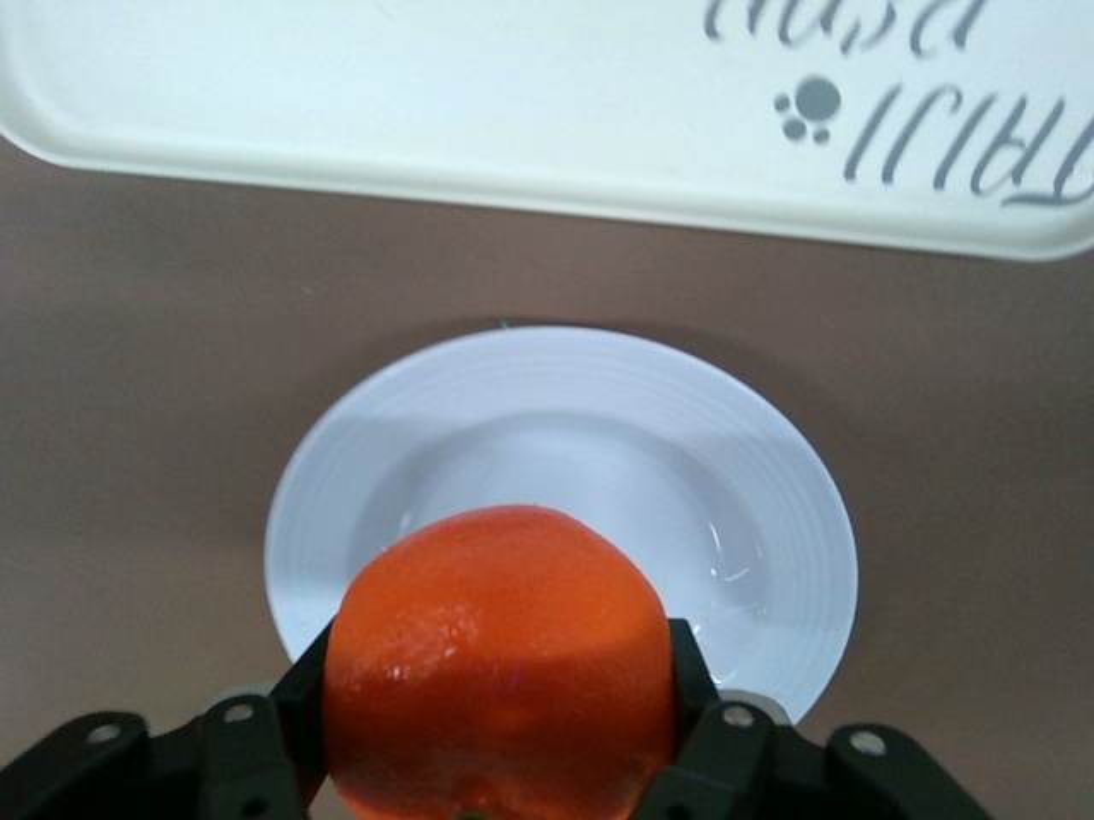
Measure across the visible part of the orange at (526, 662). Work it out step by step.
Real size ≈ 6.5 cm
Edge pixels: (325, 662), (670, 662)
Size in the image = 670 − 325 = 345 px
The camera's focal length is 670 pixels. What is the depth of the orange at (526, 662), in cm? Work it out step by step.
Depth = focal length × real size / size in the image = 670 × 6.5 / 345 = 12.6 cm
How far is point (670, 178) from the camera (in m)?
0.216
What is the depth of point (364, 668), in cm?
11.8
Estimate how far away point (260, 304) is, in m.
0.244
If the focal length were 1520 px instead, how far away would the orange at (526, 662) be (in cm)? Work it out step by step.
Depth = focal length × real size / size in the image = 1520 × 6.5 / 345 = 28.6 cm
